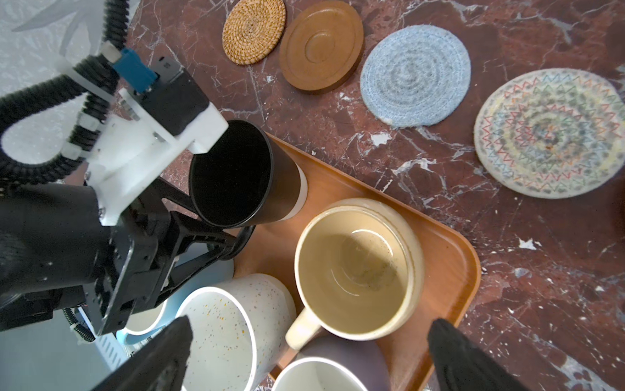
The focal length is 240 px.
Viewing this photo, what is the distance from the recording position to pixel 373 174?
264 mm

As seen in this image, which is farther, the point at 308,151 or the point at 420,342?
the point at 308,151

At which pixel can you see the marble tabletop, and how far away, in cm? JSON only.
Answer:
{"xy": [527, 272], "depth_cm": 21.0}

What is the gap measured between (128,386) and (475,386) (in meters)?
0.096

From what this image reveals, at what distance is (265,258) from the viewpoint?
0.294 meters

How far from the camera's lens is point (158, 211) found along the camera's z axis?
0.153 m

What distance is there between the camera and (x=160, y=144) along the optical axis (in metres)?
0.136

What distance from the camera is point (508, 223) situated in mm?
219

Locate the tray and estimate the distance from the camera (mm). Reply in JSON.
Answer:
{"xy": [450, 258], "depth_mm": 228}

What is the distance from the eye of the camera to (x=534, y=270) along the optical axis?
0.209m

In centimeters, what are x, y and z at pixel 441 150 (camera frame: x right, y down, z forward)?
(12.9, -4.2, 24.4)

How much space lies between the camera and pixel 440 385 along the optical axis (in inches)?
3.44

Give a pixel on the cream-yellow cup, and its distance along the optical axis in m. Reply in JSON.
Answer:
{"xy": [358, 268], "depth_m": 0.251}

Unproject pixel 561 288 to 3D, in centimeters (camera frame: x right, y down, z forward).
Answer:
(20.2, 7.1, 20.2)

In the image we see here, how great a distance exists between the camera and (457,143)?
240 millimetres

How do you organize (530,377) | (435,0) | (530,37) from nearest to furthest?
(530,377) < (530,37) < (435,0)

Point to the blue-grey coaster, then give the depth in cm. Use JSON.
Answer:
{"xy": [414, 76], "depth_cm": 25.5}

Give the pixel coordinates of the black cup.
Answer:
(233, 172)

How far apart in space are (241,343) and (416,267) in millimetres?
217

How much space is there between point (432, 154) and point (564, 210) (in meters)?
0.110

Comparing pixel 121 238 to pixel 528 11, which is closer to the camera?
pixel 121 238

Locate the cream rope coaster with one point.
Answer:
(553,133)

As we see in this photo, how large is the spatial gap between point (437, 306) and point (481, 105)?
0.607 ft
